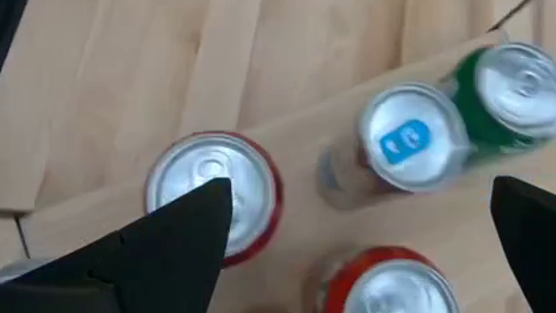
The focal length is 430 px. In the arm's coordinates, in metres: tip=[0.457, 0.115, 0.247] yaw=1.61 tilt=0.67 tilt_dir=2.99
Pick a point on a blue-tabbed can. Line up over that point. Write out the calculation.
Blue-tabbed can: at (410, 143)
Going straight down, the gripper lands at: (299, 228)
Offset right in the image: about 0.038 m
Offset up in the image: about 0.032 m
Image right, in the arm's axes = (cos(yaw), sin(yaw)) = (cos(1.61), sin(1.61)) = (-0.039, 0.999)
Image up, in the arm's axes = (-sin(yaw), cos(yaw)) = (-0.999, -0.039)
Move = offset right * image right + offset up * image up = 0.038 * (-0.039, 0.999) + 0.032 * (-0.999, -0.039) = (-0.033, 0.037) m
Target = tip + move = (0.457, 0.115) + (-0.033, 0.037) = (0.424, 0.152) m
Length of the move = sqrt((-0.033)^2 + 0.037^2) = 0.050 m
Lined up to begin with (within 0.02 m)? 0.050 >= 0.02, so no
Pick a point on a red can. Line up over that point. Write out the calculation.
Red can: at (254, 196)
Going straight down, the gripper lands at: (299, 228)
Offset right in the image: about -0.031 m
Offset up in the image: about 0.008 m
Image right, in the arm's axes = (cos(yaw), sin(yaw)) = (cos(1.61), sin(1.61)) = (-0.039, 0.999)
Image up, in the arm's axes = (-sin(yaw), cos(yaw)) = (-0.999, -0.039)
Move = offset right * image right + offset up * image up = -0.031 * (-0.039, 0.999) + 0.008 * (-0.999, -0.039) = (-0.007, -0.031) m
Target = tip + move = (0.457, 0.115) + (-0.007, -0.031) = (0.450, 0.084) m
Length of the move = sqrt((-0.007)^2 + (-0.031)^2) = 0.032 m
Lined up to begin with (within 0.02 m)? 0.032 >= 0.02, so no
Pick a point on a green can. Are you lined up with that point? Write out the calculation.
Green can: at (515, 95)
Going straight down, the gripper lands at: (299, 228)
Offset right in the image: about 0.100 m
Offset up in the image: about 0.061 m
Image right, in the arm's axes = (cos(yaw), sin(yaw)) = (cos(1.61), sin(1.61)) = (-0.039, 0.999)
Image up, in the arm's axes = (-sin(yaw), cos(yaw)) = (-0.999, -0.039)
Move = offset right * image right + offset up * image up = 0.100 * (-0.039, 0.999) + 0.061 * (-0.999, -0.039) = (-0.065, 0.098) m
Target = tip + move = (0.457, 0.115) + (-0.065, 0.098) = (0.392, 0.213) m
Length of the move = sqrt((-0.065)^2 + 0.098^2) = 0.118 m
Lined up (within 0.02 m)? 0.118 >= 0.02, so no
